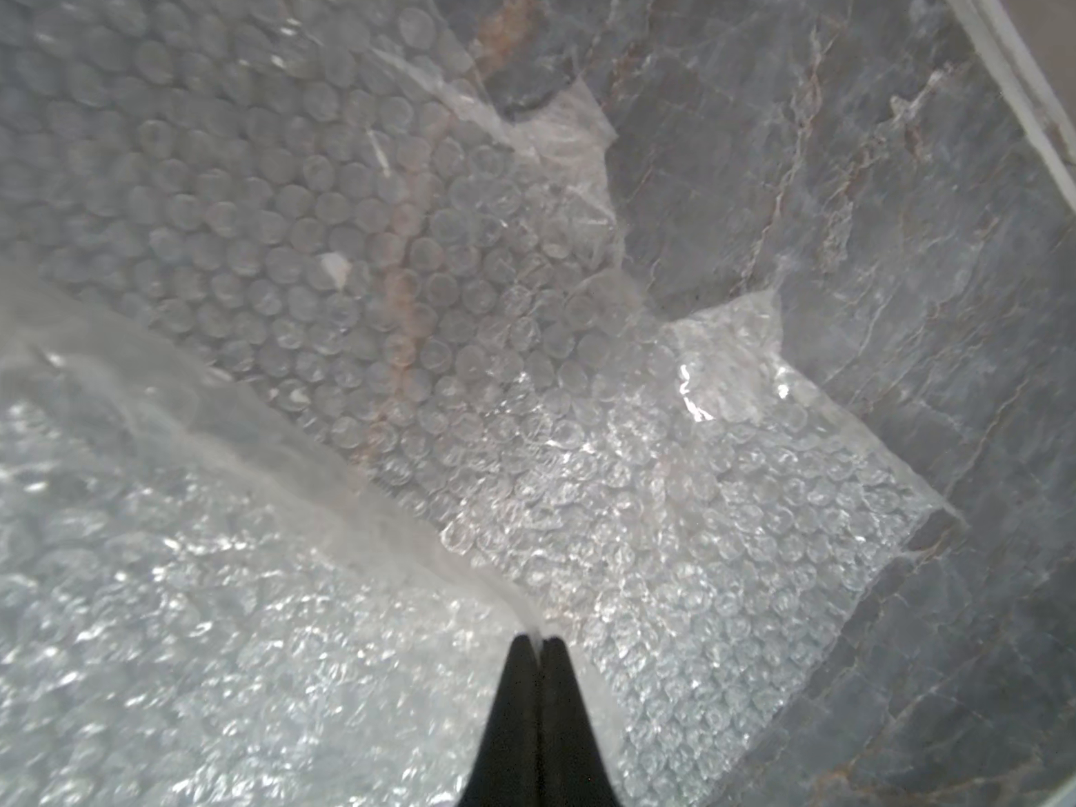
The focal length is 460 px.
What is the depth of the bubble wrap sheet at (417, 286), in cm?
13.0
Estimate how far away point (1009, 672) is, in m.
0.178
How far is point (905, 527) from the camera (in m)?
0.163
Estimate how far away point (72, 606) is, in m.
0.135
